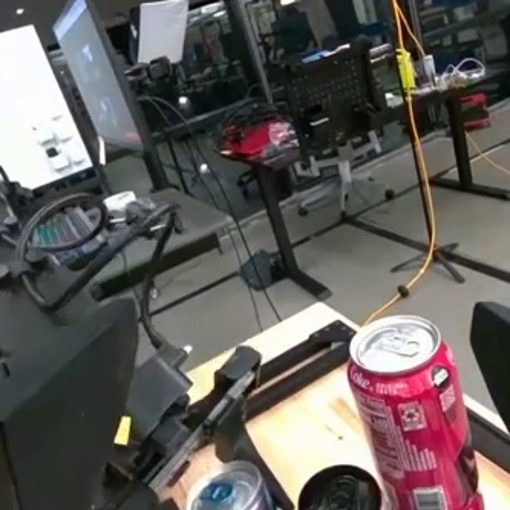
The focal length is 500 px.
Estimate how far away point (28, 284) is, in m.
0.315
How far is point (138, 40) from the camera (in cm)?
285.3
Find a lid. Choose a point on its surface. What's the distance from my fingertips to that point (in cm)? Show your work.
Where the fingertips would meet: pixel (318, 318), depth ≈ 10.9 cm
Lid: pixel (394, 346), depth ≈ 29.5 cm
Ahead = object depth − fingertip depth = 29.5 − 10.9 = 18.6 cm
Right of the fingertips ≈ 6.3 cm
Down from the fingertips ≈ 4.9 cm
Straight-line distance = √(ahead² + right² + down²) = √(18.6² + 6.3² + 4.9²) = 20.2 cm
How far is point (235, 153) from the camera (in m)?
2.800
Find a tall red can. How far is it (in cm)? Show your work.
Location: (405, 382)
Edge pixels: (367, 431), (465, 405)
Size in pixels = √((465 − 367)² + (431 − 405)²) = 101 px
Real size ≈ 5.9 cm
Depth = focal length × real size ÷ size in pixels = 500 × 5.9 ÷ 101 = 29.2 cm
